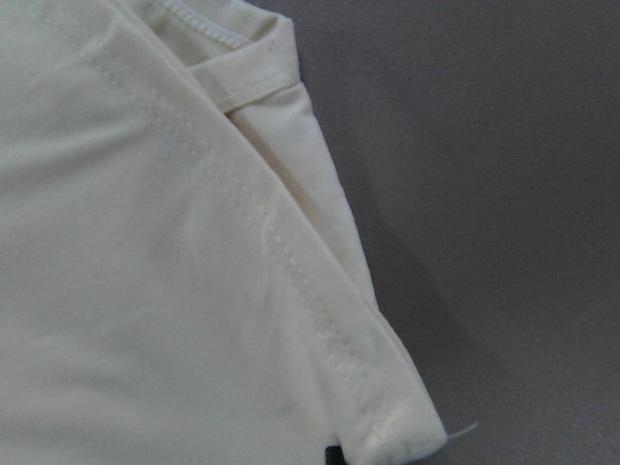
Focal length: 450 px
Operator: Checking: how far is the spot at x=325, y=245 from my camera right now? [centimeters] Leave out the unit.
Robot: 13.9
Operator: Tell me the distance from the camera to the spot at x=127, y=214. [centimeters] Leave out the unit.
Robot: 14.4
Operator: Could you estimate how far the spot at x=41, y=46 is from the camera? [centimeters] Leave out the unit.
Robot: 14.4
Operator: how far the spot at x=192, y=294 from the spot at x=108, y=267
[centimeters] Leave out the unit.
Robot: 2.8
Operator: How far off is the spot at x=108, y=267 from whoever took this picture? [centimeters] Leave out the unit.
Robot: 14.4
Operator: Calculate the distance from the spot at x=41, y=46 to the spot at x=325, y=245. [centimeters] Leave out the unit.
Robot: 11.2
Operator: From this vantage point, how far off is the spot at x=90, y=322? [centimeters] Leave out the unit.
Robot: 14.3
